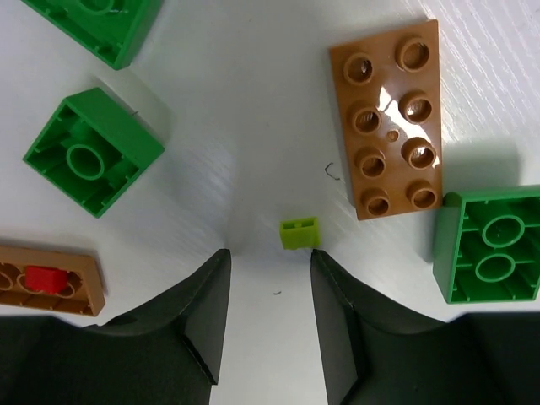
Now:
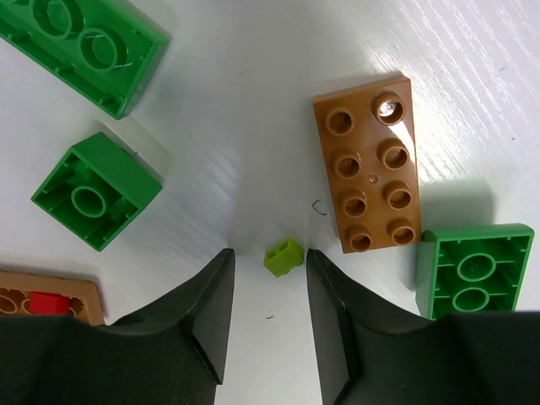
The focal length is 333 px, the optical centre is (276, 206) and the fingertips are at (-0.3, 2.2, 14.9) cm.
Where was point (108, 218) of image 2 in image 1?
[106, 185]
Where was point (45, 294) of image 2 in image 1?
[42, 268]
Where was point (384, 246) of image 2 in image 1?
[403, 212]
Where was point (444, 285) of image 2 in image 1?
[466, 253]
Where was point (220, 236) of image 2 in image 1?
[225, 207]
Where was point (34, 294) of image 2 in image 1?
[29, 268]
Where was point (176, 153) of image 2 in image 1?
[179, 112]
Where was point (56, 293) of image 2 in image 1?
[53, 266]
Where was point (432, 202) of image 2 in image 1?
[454, 162]
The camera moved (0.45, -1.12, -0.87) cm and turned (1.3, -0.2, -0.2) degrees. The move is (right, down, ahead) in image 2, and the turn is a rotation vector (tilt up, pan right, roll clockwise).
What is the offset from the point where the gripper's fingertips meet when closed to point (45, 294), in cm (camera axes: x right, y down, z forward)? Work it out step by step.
In image 1: (42, 268)
Lens distortion: small, but there's too little parallax to triangulate reliably
Estimated depth ~ 15.9 cm
Right of the camera = (x - centre x) * depth / focal length = (45 - 276) * 15.9 / 333 = -11.0 cm
Down from the camera = (y - centre y) * depth / focal length = (294 - 206) * 15.9 / 333 = 4.2 cm
Offset = (right, down, depth) - fingertips = (-11.0, 4.2, 15.9) - (-0.3, 2.2, 14.9) = (-10.7, 2.0, 1.0) cm
Between the fingers? no
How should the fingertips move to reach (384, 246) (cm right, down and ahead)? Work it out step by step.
In image 1: (403, 212)
Lens distortion: small
Corrected for the turn = (403, 212) rotated by (-1.3, 0.2, 0.2) degrees = (404, 220)
Shift in y = 220 - 246 = -26 px
Pixels from centre = 220 - 206 = 14 px
Depth = (focal length * move down - pixels from centre * move ahead) / shift = (333 * (-1.12) - 14 * (-0.87)) / (-26) = (-372.96 - (-12.18)) / (-26) = -360.78 / (-26) = 13.9 cm
Right of the camera = (x - centre x) * depth / focal length = (384 - 276) * 13.9 / 333 = 4.5 cm
Down from the camera = (y - centre y) * depth / focal length = (246 - 206) * 13.9 / 333 = 1.7 cm
Offset = (right, down, depth) - fingertips = (4.5, 1.7, 13.9) - (-0.3, 2.2, 14.9) = (4.8, -0.5, -1.0) cm
Between the fingers? maybe
